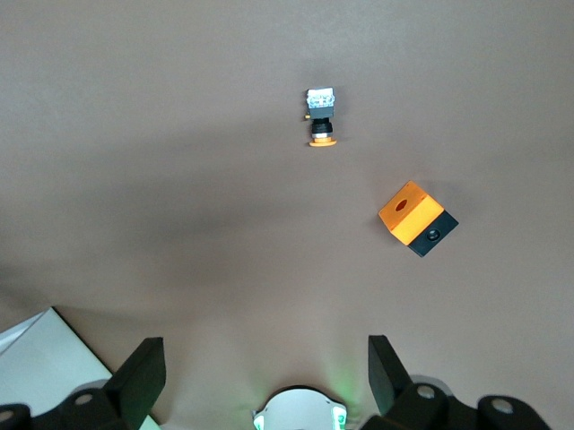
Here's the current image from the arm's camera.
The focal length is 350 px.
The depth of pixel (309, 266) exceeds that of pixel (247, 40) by 12.8 cm.
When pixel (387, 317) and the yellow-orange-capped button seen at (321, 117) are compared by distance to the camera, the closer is the yellow-orange-capped button seen at (321, 117).
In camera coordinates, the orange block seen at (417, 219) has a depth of 47.0 cm.
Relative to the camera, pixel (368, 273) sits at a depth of 58.7 cm.
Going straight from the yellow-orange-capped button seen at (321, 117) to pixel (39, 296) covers 56.5 cm.
